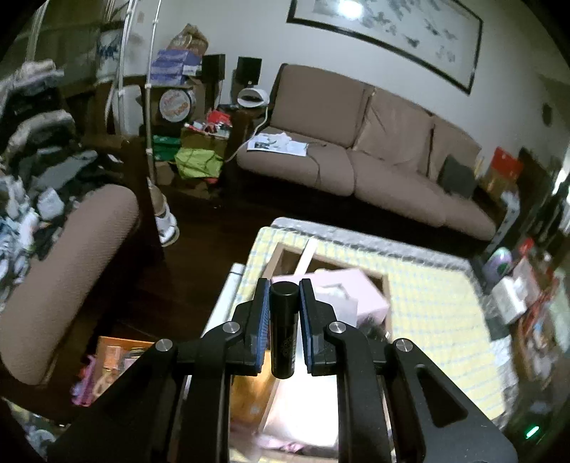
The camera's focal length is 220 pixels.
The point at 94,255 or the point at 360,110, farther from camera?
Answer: point at 360,110
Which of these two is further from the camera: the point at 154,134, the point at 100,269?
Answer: point at 154,134
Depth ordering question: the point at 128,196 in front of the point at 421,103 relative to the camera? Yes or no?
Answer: Yes
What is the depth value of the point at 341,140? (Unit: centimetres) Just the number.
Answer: 141
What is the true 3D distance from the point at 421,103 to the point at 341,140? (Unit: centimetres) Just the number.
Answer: 87
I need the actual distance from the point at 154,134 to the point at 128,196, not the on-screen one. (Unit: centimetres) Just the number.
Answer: 94
